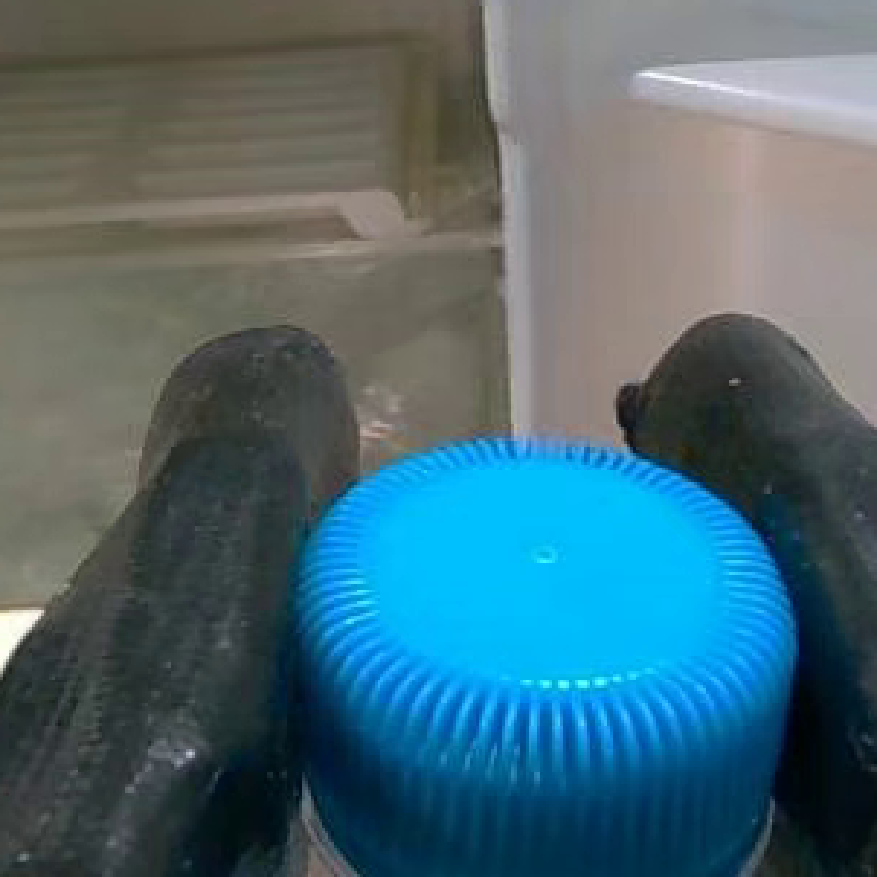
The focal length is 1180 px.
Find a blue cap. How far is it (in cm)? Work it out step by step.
Pixel: (547, 634)
Edge pixels: (303, 696), (785, 696)
Span in the image = 785 − 303 = 482 px
Physical span ≈ 2.6 cm
Depth = focal length × physical span / span in the image = 1180 × 2.6 / 482 = 6.4 cm
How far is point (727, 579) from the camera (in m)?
0.068
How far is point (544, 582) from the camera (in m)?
0.068
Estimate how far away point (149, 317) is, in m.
0.578
